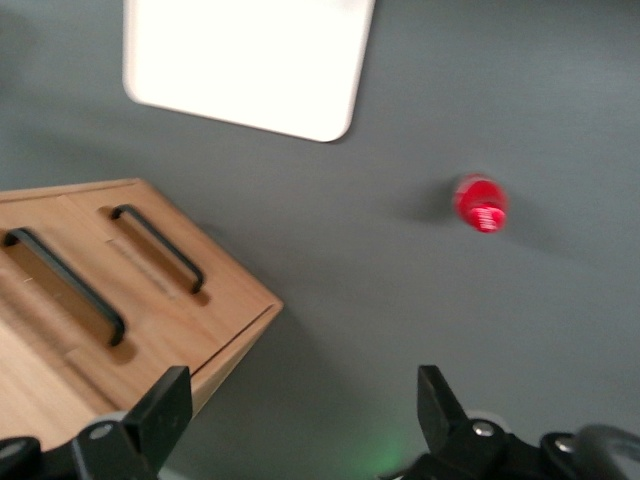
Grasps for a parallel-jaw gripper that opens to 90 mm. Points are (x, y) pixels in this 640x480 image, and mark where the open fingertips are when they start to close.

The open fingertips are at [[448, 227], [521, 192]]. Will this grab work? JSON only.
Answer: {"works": true}

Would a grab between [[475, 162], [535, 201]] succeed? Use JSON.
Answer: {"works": false, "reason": "misses"}

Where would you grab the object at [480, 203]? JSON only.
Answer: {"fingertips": [[455, 220], [511, 196]]}

